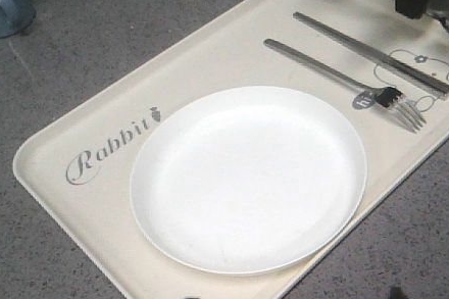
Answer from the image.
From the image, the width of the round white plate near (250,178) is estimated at 7 inches.
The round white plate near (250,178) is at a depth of 16 inches.
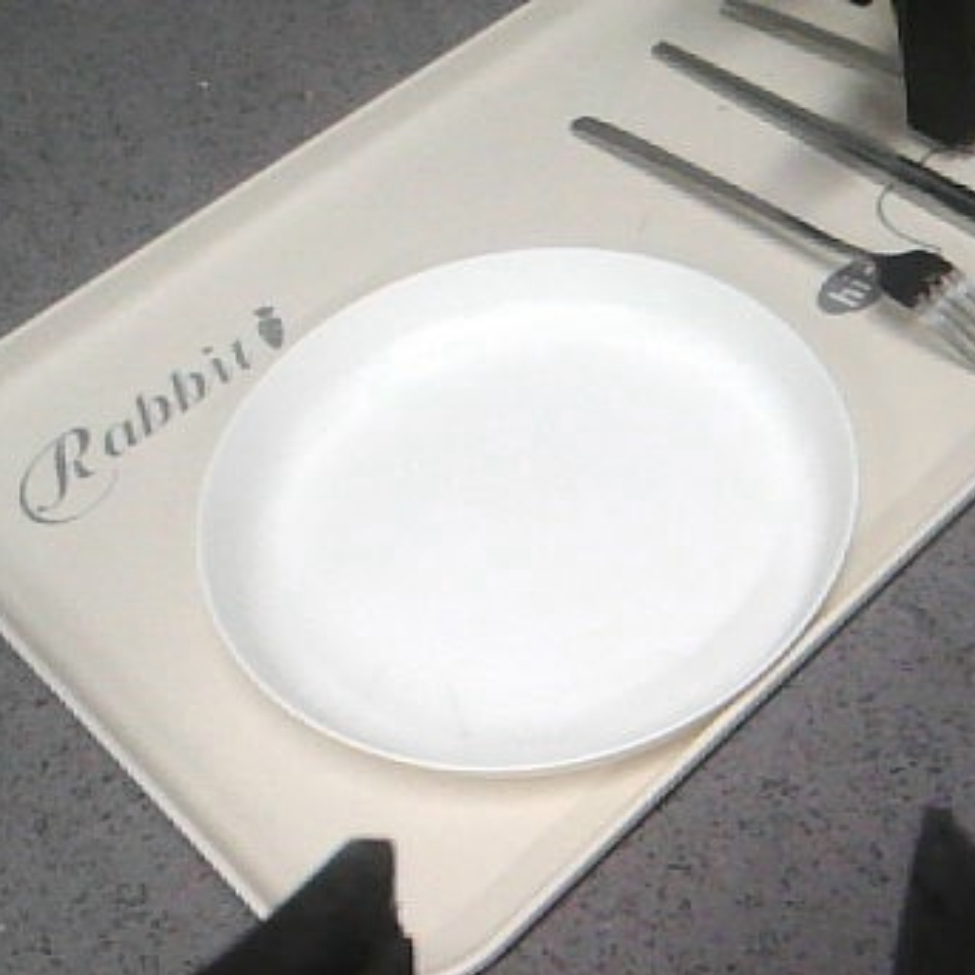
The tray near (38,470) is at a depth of 17 inches.
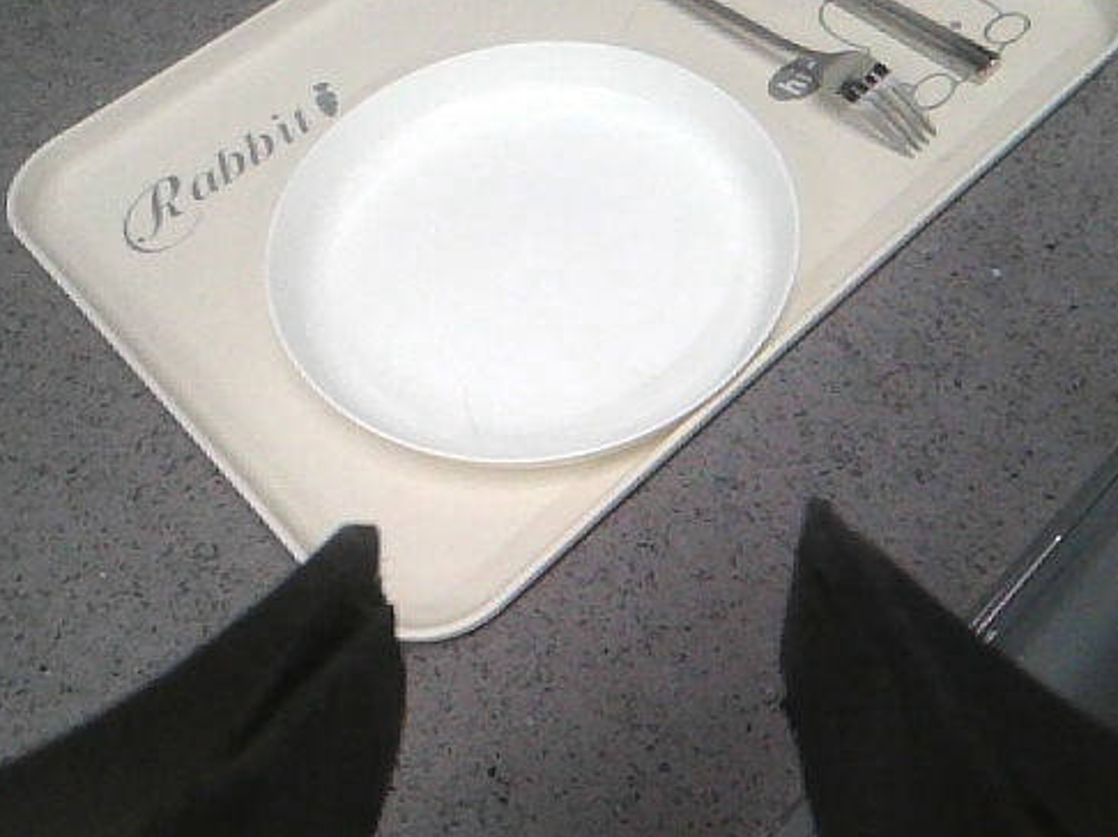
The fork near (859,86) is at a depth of 17 inches.
